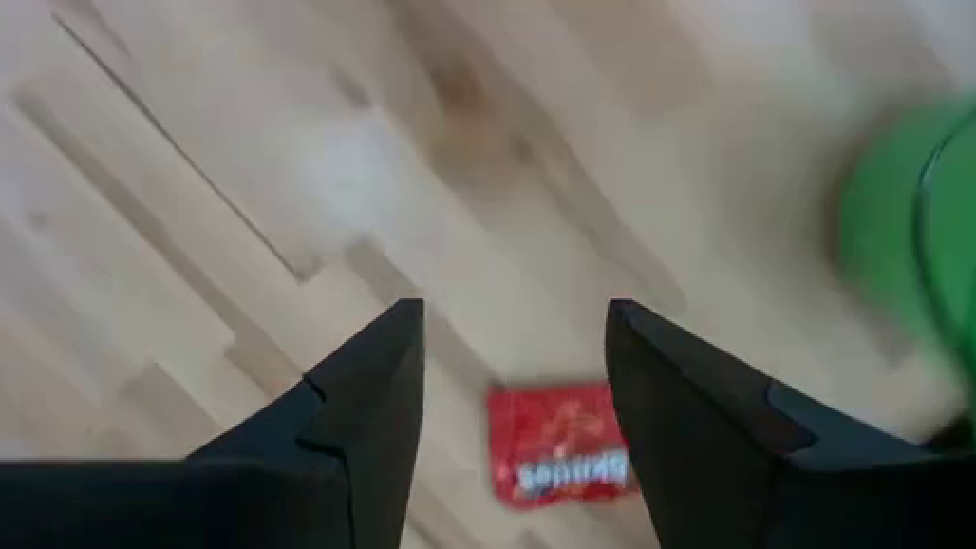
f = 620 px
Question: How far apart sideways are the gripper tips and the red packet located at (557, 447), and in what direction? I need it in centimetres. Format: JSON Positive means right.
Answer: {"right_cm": 3.2}

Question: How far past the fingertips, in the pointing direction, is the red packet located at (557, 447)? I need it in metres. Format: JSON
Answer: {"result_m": 0.165}

